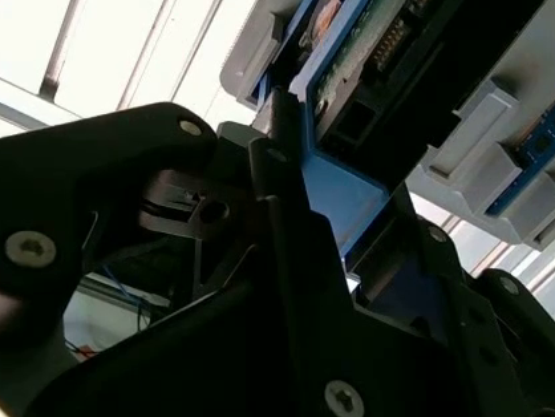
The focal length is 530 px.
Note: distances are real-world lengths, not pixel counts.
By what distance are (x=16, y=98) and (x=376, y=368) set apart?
10.65 inches

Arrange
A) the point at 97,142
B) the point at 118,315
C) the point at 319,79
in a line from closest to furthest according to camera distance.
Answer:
the point at 97,142
the point at 319,79
the point at 118,315

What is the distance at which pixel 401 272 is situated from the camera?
0.113 meters

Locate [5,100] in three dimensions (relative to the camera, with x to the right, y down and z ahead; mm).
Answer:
(-147, -59, 283)

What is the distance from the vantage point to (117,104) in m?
0.282

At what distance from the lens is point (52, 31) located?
0.261 meters

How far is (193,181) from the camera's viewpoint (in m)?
0.102

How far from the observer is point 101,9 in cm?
25.4

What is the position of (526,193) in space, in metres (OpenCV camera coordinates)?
(0.140, -0.009, 0.292)

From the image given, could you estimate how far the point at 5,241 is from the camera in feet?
0.221

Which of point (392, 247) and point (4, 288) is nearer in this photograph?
point (4, 288)

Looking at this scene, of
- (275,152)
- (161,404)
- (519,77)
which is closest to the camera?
(161,404)

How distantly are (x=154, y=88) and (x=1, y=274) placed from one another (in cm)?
22.6

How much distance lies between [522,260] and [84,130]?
310mm

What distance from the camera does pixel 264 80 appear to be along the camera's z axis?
0.247 meters

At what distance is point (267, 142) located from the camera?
0.372 ft

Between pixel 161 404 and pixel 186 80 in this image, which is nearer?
pixel 161 404

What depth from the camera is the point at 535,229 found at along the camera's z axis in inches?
11.13

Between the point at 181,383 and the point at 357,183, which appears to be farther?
the point at 357,183

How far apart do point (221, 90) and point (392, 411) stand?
226 mm

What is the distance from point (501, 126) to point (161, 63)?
17.8cm

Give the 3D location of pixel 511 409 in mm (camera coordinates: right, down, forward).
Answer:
(33, 28, 75)

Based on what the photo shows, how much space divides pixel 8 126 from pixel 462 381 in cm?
28.6
